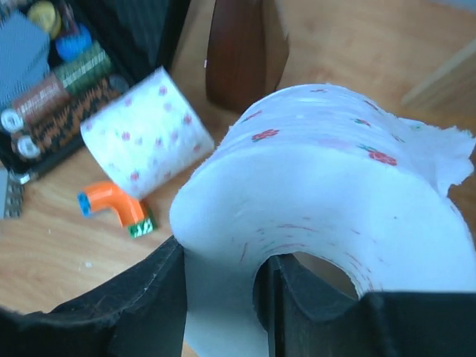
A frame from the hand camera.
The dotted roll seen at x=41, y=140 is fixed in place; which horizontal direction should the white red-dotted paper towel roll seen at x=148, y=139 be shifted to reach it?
left
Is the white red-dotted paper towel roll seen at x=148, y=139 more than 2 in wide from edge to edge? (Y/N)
Y
